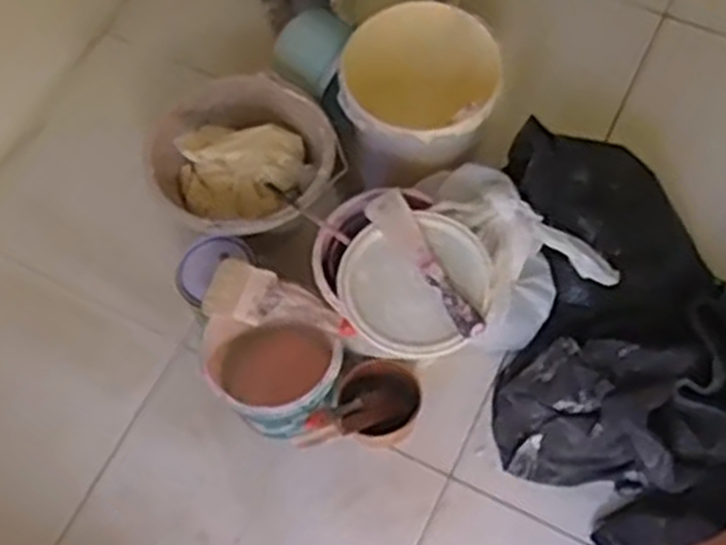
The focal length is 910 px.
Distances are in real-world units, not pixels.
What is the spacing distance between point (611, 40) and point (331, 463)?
2.452 ft

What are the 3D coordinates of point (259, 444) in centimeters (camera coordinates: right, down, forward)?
(-13.4, 22.3, 117.1)

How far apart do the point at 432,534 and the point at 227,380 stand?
33.0 centimetres

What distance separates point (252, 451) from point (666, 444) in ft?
1.67

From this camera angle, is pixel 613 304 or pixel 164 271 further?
pixel 164 271

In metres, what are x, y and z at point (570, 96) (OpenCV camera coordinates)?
(0.301, -0.255, 1.318)

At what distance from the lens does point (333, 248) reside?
3.510 feet

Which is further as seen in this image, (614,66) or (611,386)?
(614,66)

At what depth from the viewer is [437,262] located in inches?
40.87

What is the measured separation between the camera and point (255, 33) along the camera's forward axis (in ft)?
4.78

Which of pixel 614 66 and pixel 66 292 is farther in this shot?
pixel 614 66

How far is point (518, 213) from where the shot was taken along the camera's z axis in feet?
3.56

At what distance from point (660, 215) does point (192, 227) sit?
0.60 meters

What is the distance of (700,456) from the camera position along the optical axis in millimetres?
1078

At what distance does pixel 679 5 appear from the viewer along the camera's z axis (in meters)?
1.40

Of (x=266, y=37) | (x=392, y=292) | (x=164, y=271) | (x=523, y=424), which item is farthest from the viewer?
(x=266, y=37)

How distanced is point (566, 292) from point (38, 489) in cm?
69.5

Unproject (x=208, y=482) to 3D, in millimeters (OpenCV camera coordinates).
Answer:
(-193, 263, 1135)

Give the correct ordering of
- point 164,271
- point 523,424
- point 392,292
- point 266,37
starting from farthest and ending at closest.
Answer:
point 266,37 → point 164,271 → point 523,424 → point 392,292

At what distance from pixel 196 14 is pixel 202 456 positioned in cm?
71.3

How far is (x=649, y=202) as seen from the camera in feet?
3.87

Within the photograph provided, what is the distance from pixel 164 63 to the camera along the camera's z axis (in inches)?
56.68

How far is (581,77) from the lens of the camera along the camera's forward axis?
1329 millimetres
